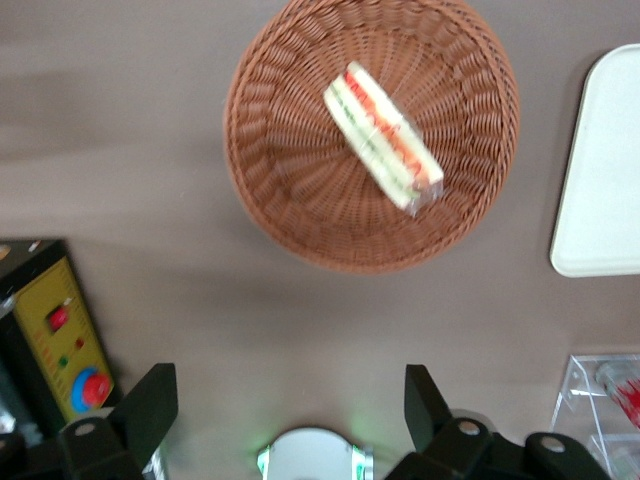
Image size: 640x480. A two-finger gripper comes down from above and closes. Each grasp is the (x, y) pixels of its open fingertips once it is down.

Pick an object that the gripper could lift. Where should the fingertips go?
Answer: [[354, 178], [430, 121]]

